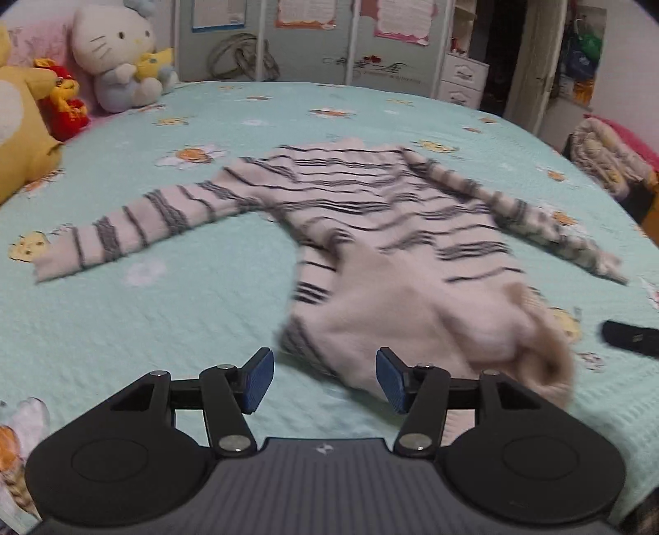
- the point at (408, 81) distance from the point at (538, 334) (millimetres): 2405
- closer: the point at (103, 224) or the point at (322, 108): point at (103, 224)
- less depth (the point at (408, 81) vs the point at (158, 97)): point at (158, 97)
- the point at (192, 131) camera depth (millimetres): 642
- measured depth of the point at (360, 59) (millimetres): 1849
